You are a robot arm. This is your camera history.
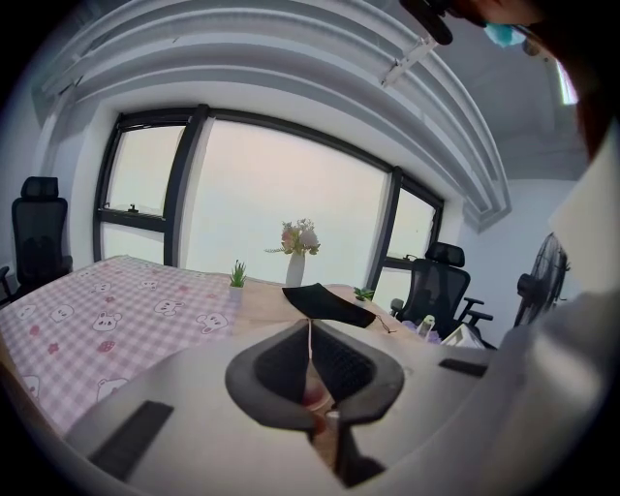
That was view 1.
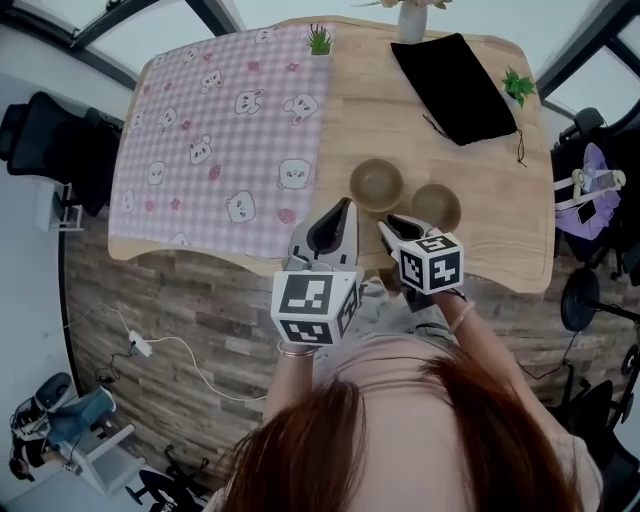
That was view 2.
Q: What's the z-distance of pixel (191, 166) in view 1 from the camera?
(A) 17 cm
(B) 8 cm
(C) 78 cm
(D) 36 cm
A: (C) 78 cm
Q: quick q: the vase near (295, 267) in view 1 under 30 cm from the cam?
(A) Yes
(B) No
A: (B) No
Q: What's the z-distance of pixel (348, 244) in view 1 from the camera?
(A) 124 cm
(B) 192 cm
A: (A) 124 cm
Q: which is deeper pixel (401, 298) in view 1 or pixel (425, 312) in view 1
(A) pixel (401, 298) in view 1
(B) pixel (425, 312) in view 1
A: (A) pixel (401, 298) in view 1
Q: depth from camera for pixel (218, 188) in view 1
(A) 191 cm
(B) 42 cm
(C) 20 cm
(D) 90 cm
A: (D) 90 cm
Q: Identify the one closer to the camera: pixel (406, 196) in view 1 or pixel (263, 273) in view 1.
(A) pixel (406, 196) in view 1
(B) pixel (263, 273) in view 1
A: (B) pixel (263, 273) in view 1
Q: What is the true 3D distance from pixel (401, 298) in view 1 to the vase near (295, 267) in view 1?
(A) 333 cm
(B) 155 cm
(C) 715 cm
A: (B) 155 cm
